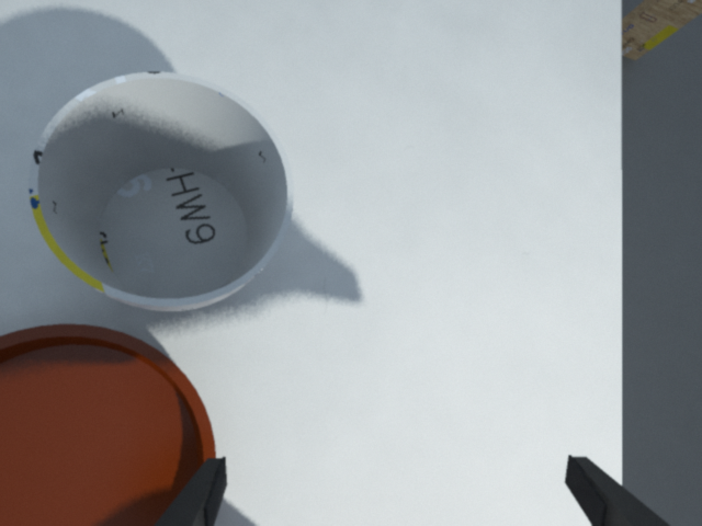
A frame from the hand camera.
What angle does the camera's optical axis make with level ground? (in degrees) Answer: 68
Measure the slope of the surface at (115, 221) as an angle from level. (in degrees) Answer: 0
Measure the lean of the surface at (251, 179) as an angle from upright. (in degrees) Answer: 9
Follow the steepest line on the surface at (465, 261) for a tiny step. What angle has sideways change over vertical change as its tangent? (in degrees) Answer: 90
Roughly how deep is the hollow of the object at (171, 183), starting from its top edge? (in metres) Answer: 0.050
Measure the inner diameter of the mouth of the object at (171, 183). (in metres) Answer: 0.065
